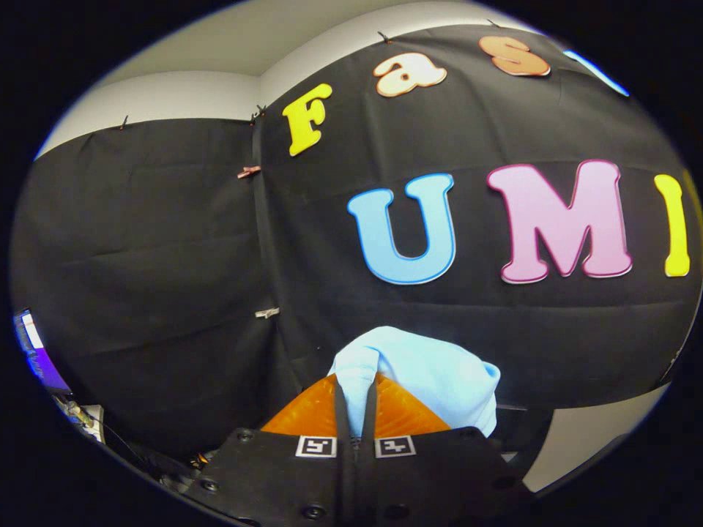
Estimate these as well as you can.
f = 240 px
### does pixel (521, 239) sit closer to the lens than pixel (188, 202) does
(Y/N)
Y.

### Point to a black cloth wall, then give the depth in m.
(164, 256), 0.698 m

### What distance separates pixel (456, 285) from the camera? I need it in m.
About 0.580 m.

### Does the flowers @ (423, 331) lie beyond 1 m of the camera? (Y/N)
No flowers in this image.

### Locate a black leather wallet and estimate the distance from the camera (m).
Not visible.

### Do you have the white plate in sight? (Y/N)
N.

